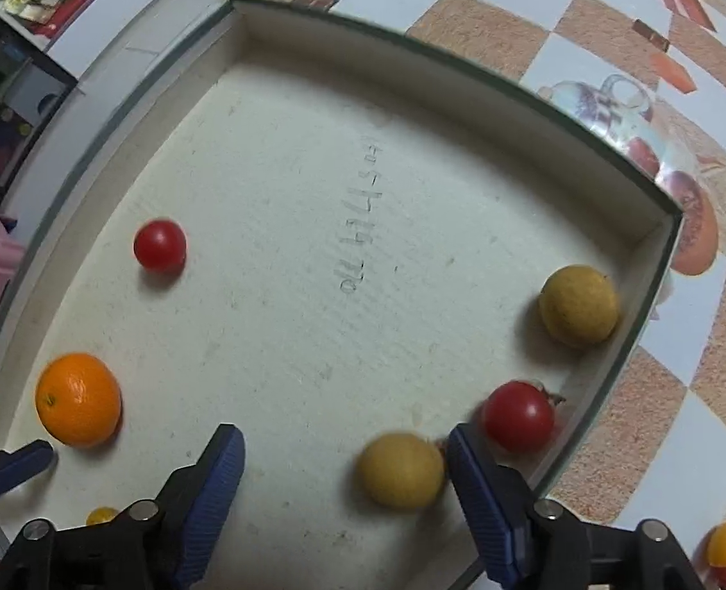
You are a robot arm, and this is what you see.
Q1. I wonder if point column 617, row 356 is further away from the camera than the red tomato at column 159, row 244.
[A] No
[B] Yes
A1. A

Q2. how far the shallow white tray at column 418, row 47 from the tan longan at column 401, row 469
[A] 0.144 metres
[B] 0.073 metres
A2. A

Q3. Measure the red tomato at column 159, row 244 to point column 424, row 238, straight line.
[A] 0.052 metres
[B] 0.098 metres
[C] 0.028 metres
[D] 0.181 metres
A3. B

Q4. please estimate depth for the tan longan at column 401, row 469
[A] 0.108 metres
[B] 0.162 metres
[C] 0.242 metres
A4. A

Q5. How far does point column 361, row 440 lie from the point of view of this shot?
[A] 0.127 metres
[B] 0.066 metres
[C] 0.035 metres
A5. A

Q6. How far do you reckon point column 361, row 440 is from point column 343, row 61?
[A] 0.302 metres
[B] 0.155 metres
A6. B

